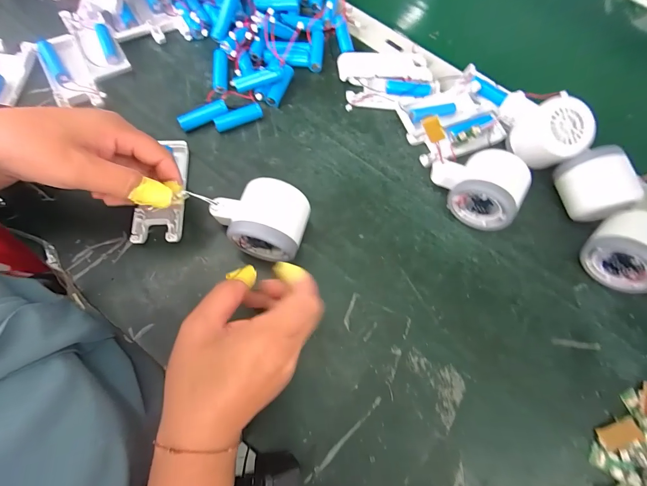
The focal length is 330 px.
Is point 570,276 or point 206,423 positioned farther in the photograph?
point 570,276

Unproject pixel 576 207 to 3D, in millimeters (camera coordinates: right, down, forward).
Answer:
(246, -34, 319)

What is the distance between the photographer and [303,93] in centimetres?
37.6

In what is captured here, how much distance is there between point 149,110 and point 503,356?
428 mm

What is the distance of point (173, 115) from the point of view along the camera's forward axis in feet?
1.146

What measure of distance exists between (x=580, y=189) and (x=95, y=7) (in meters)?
0.531

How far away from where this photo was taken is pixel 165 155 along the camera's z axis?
10.42 inches

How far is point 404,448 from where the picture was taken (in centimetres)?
26.1

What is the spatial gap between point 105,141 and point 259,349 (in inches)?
7.24

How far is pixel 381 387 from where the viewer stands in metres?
0.273

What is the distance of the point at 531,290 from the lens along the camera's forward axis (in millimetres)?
313

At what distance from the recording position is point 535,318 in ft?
0.998

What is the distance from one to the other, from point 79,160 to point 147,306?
125 mm

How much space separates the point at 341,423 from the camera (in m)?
0.259

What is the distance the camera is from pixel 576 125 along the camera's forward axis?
314 mm

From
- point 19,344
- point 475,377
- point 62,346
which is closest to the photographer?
point 19,344

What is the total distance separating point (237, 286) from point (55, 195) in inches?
8.23

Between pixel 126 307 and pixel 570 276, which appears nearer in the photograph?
pixel 126 307

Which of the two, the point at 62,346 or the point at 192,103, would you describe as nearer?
the point at 62,346

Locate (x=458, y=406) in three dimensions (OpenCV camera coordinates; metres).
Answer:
(0.112, 0.136, 0.273)

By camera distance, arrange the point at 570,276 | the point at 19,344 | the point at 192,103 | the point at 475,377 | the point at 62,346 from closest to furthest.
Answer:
the point at 19,344, the point at 62,346, the point at 475,377, the point at 570,276, the point at 192,103

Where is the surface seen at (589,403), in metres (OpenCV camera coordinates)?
(0.229, 0.138, 0.283)

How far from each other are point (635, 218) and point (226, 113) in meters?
0.401
